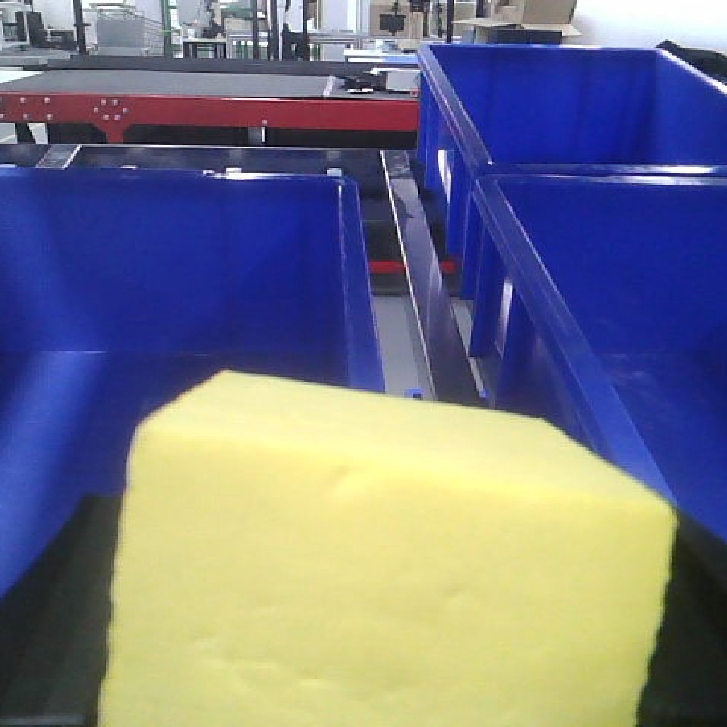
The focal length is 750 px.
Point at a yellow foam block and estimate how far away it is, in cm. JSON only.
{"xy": [390, 561], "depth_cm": 7.8}
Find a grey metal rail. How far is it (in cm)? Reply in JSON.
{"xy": [414, 288], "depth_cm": 80.8}
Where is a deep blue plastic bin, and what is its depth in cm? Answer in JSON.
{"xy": [184, 273], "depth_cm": 65.0}
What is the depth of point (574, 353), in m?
0.397
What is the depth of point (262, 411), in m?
0.088
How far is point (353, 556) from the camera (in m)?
0.078
